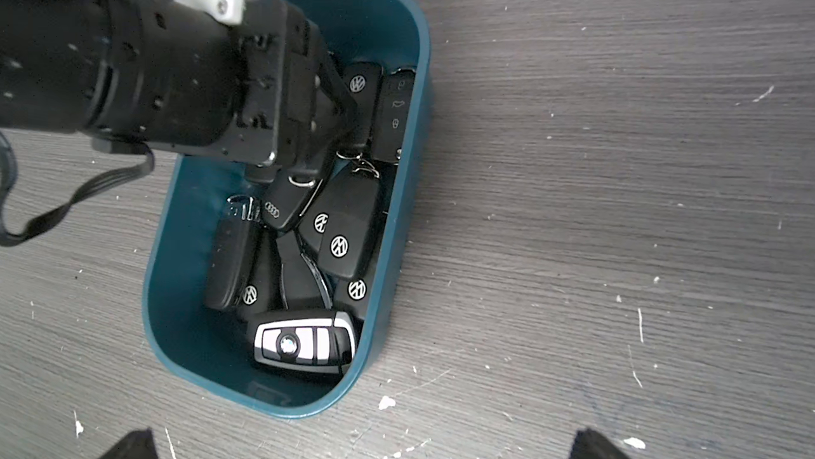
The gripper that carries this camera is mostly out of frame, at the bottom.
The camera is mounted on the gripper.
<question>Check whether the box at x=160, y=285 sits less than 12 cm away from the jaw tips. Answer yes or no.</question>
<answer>No.</answer>
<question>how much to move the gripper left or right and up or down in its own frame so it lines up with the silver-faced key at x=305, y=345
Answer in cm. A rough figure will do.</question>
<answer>Left by 5 cm, down by 11 cm.</answer>
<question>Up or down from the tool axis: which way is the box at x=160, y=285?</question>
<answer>Down.</answer>
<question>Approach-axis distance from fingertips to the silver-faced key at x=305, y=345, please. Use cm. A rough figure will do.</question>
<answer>14 cm.</answer>
